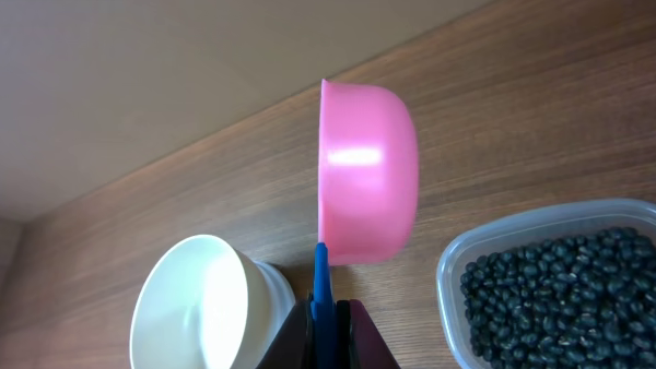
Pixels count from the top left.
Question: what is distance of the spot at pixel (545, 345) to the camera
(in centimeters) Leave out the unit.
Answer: 23.4

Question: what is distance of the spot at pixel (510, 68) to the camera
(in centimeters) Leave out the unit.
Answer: 38.4

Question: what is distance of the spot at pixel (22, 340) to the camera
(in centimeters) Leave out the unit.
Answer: 70.1

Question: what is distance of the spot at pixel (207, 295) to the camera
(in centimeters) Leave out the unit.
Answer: 42.9

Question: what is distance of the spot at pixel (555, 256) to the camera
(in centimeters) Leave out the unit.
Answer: 26.4

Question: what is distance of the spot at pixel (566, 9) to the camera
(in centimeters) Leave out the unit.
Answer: 37.6

